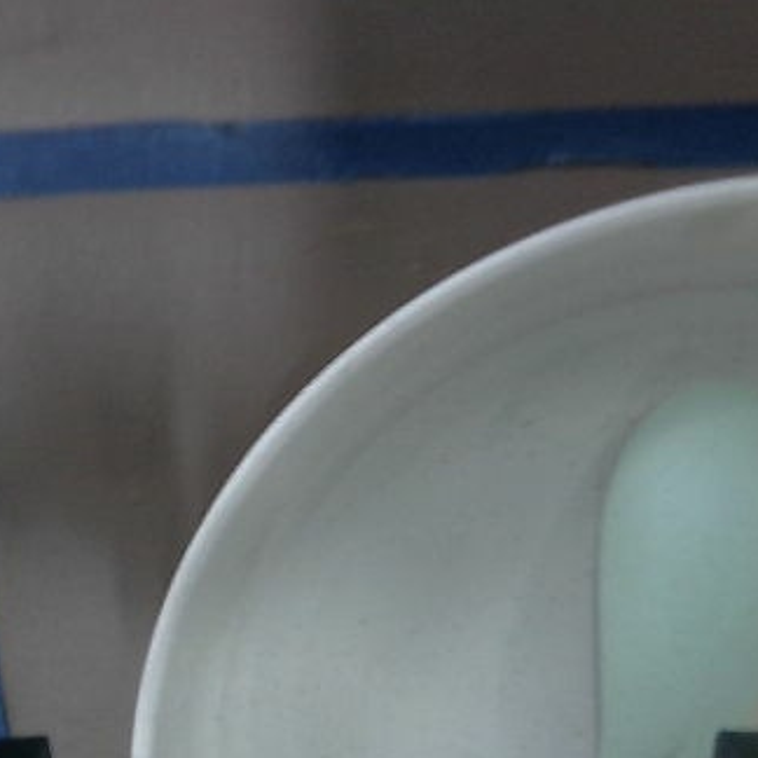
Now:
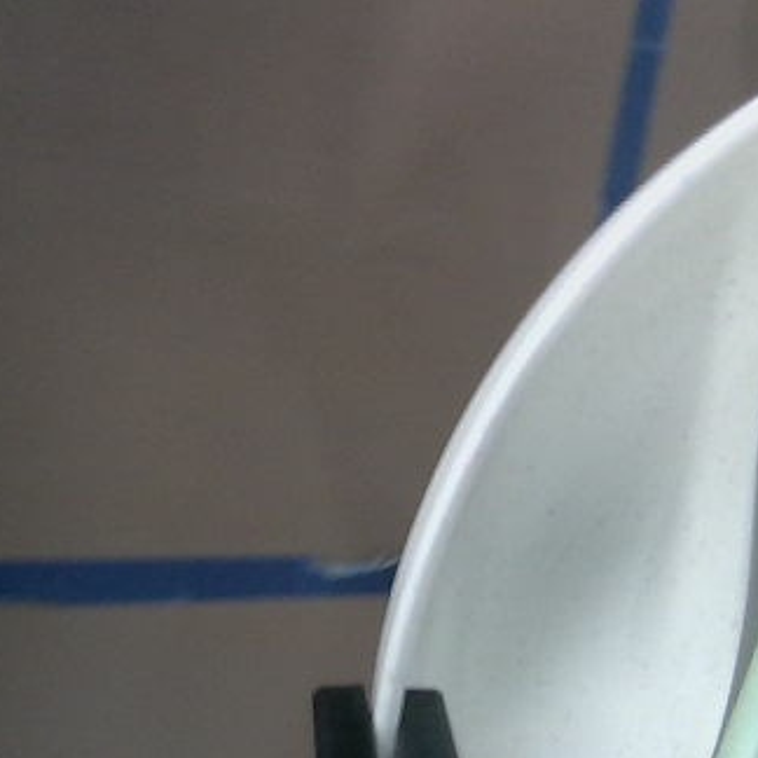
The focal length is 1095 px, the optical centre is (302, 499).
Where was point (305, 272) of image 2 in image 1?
out of view
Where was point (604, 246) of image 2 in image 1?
moved
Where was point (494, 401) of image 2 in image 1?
moved
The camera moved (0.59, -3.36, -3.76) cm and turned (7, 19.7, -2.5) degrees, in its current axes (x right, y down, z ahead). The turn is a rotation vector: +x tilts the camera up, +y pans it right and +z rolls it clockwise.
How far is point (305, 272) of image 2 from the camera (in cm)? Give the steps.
Same point in image 1: out of view, so can't triangulate
Depth ≈ 22.4 cm
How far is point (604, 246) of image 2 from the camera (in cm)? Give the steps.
Same point in image 1: it moved, so can't triangulate
Depth ≈ 14.6 cm
